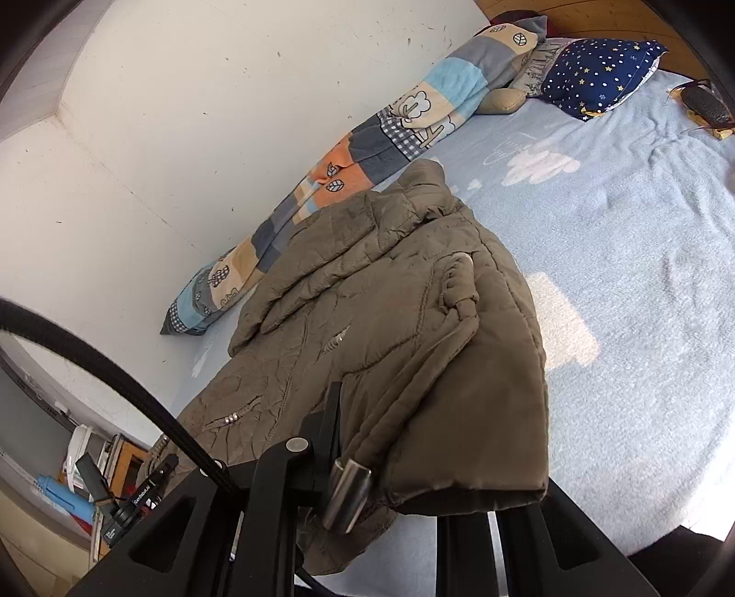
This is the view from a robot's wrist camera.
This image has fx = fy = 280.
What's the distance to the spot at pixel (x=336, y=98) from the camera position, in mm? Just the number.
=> 918
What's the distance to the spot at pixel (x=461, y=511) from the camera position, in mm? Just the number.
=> 54
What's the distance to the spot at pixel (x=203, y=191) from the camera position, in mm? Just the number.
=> 1163
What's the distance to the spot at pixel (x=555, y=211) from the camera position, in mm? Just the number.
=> 251
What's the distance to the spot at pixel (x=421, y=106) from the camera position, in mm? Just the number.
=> 559
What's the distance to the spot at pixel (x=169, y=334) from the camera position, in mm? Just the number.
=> 1043
